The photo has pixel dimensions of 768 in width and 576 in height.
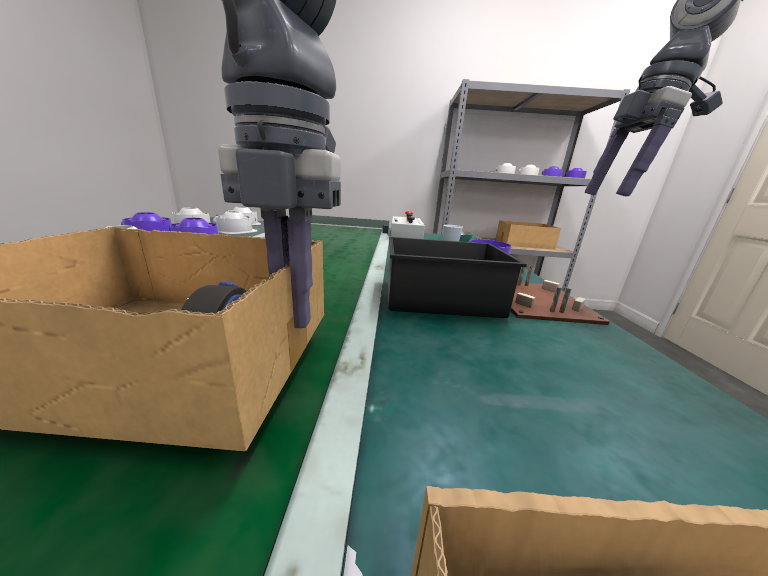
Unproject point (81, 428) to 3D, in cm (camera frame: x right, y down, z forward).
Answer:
(-19.9, 9.2, 18.0)

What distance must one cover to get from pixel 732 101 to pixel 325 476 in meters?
3.131

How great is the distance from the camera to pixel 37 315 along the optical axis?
5.83 inches

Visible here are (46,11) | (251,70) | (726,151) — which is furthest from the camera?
(726,151)

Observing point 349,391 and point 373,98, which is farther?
point 373,98

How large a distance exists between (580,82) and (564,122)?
262 mm

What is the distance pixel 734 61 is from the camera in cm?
179.9

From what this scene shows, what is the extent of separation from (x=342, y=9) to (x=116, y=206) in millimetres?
2105

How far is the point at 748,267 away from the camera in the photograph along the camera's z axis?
5.425 ft

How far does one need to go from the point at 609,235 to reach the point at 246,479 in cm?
304.9

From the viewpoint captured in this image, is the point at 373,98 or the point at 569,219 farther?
the point at 569,219

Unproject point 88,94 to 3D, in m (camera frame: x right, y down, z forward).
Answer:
(-1.832, -1.200, 1.696)

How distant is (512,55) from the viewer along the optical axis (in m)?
1.969

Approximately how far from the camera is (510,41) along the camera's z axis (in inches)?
76.48

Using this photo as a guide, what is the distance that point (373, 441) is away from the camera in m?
0.229

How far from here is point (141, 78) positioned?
6.659ft

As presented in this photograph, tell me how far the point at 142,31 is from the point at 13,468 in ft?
10.197

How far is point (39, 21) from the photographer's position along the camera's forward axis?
4.744ft

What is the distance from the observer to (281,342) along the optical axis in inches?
8.91

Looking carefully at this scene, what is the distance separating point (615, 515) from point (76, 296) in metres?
0.478

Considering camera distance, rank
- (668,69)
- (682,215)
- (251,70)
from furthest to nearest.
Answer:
(682,215)
(668,69)
(251,70)

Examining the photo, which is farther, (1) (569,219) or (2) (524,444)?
(1) (569,219)

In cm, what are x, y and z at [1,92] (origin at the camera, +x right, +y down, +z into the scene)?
(-185.8, -95.0, 132.9)
